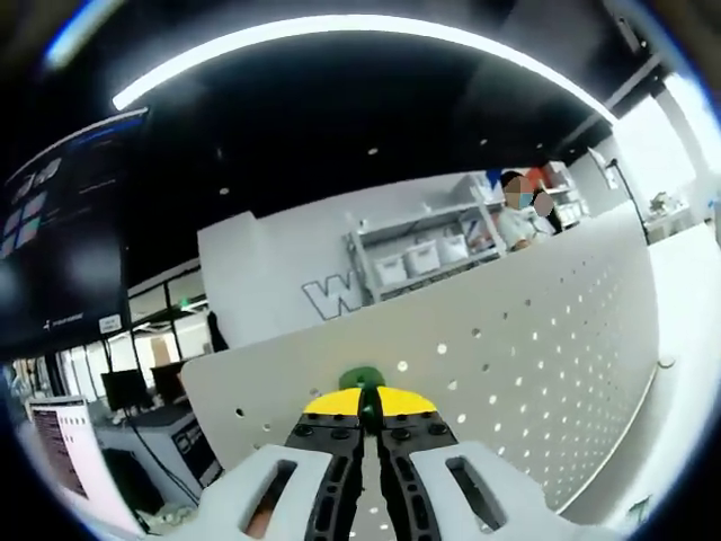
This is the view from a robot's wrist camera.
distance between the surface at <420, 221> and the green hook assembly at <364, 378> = 2.4 metres.
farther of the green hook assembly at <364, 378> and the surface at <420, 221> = The surface at <420, 221>.
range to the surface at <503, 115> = 2.2 metres.
